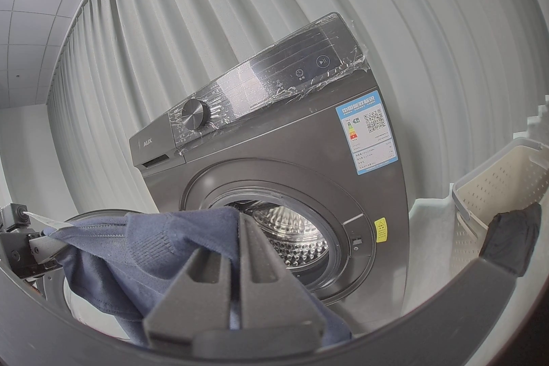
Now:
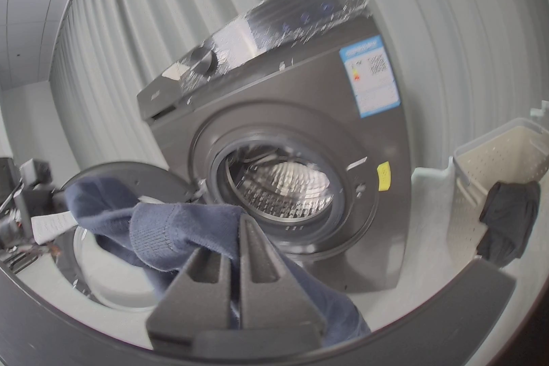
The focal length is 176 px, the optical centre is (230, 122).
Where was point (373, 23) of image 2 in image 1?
[371, 77]
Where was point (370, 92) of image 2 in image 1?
[367, 149]
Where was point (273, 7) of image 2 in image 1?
[268, 61]
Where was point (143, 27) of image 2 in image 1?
[140, 62]
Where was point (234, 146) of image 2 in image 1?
[227, 200]
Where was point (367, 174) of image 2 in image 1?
[364, 228]
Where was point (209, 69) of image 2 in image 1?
[201, 123]
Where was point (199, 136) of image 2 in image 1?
[191, 187]
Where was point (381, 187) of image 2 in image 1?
[378, 239]
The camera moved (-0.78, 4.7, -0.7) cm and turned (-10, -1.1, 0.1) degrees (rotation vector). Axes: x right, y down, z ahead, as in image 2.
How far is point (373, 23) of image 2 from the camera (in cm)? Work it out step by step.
In image 1: (371, 77)
Lens distortion: too large to triangulate
Depth ≈ 19.0 cm
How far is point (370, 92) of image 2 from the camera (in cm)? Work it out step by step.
In image 1: (367, 149)
Lens distortion: too large to triangulate
Depth ≈ 22.1 cm
